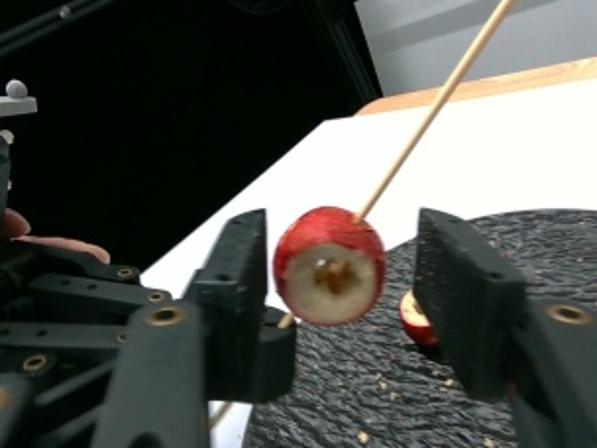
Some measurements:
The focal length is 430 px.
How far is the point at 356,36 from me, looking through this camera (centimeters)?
148.5 centimeters
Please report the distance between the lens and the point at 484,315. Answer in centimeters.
7.2 centimeters
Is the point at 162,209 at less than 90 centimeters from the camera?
no
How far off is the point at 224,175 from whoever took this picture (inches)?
55.8 inches
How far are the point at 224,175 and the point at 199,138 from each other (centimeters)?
14.6 centimeters
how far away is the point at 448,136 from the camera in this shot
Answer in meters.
0.387 meters
